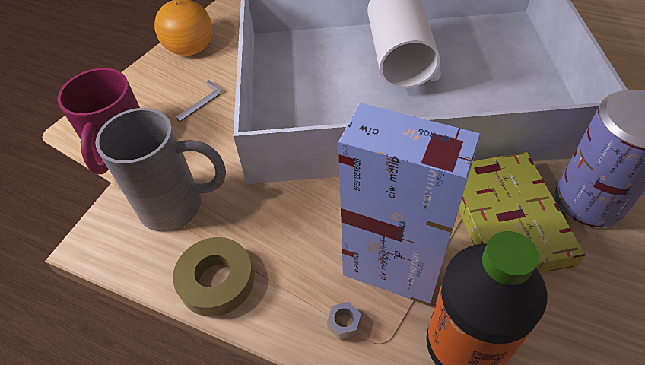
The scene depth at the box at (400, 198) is 0.34 m.
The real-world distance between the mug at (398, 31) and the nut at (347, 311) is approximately 0.30 m.
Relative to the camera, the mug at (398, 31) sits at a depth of 0.54 m.
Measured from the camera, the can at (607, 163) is 0.42 m away.
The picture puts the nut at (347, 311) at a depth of 0.43 m.
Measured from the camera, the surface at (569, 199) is 0.48 m away.
